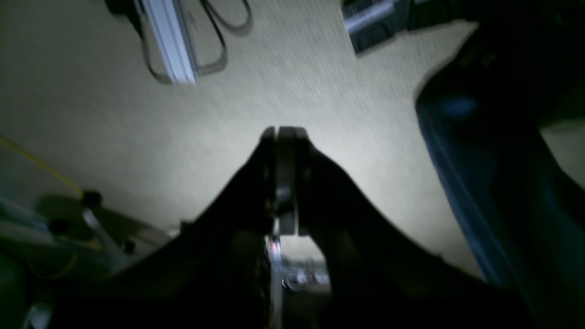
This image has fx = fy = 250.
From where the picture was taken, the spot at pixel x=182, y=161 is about 950mm away.
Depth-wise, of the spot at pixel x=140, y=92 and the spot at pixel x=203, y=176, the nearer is the spot at pixel x=140, y=92.
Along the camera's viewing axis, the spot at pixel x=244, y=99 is 758mm out.
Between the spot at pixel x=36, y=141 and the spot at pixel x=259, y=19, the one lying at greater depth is the spot at pixel x=36, y=141.
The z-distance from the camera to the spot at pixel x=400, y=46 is 644mm.
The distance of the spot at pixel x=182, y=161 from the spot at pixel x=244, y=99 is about 382mm.
